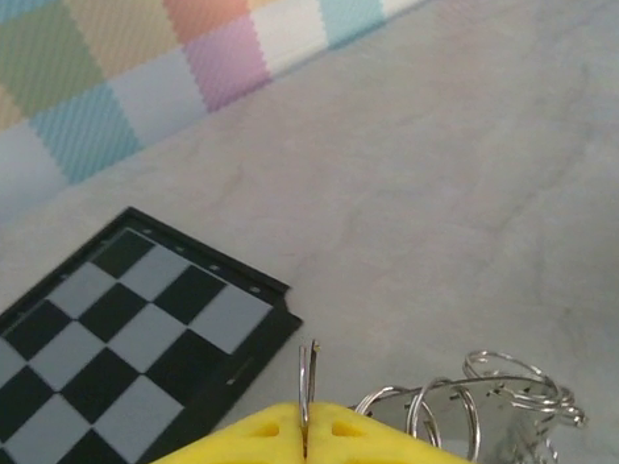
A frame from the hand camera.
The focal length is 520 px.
Q: If you measured from the camera, would the surface at <545, 121> or the surface at <538, 8> be closer? Reply in plain English.
A: That would be the surface at <545, 121>.
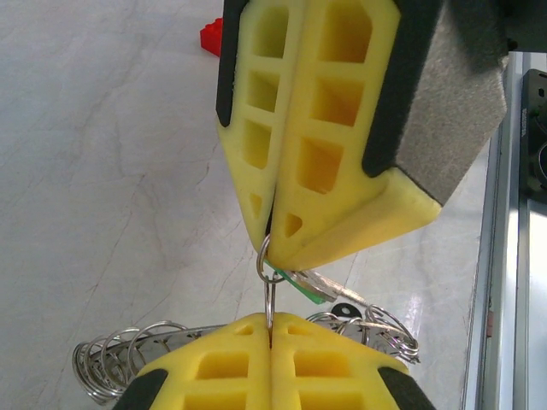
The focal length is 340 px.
Q: If you measured from the camera, would the surface at <305, 231> or the surface at <38, 53> be closer? Reply in plain English.
A: That would be the surface at <305, 231>.
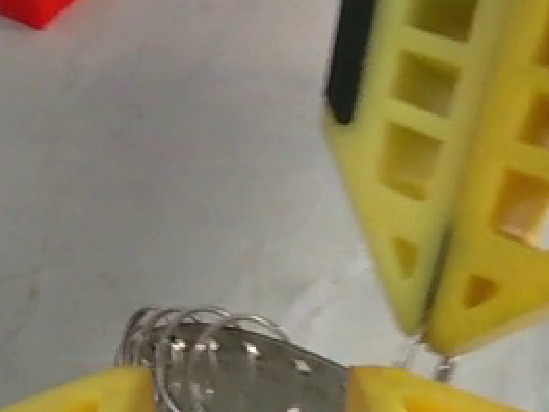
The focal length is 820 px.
Q: If you measured from the camera, would the surface at <525, 346> or the surface at <471, 159> be closer? Reply in plain English.
A: That would be the surface at <471, 159>.
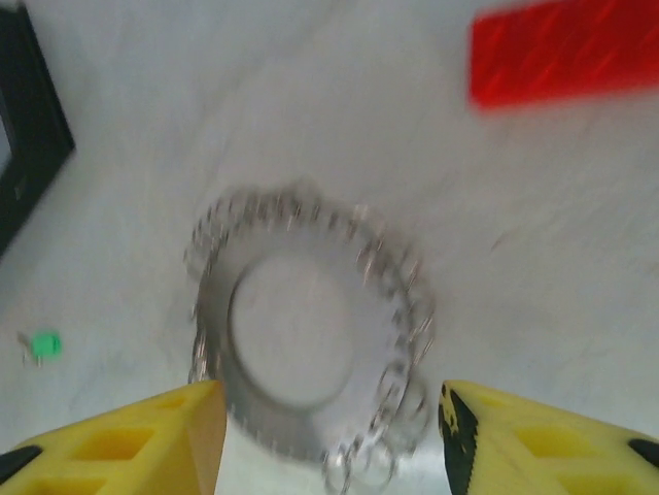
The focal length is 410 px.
Q: If you measured from the camera, would the green-headed key located at <42, 343> or the red marker located at <564, 52> be closer? Reply in plain English.
A: That would be the red marker.
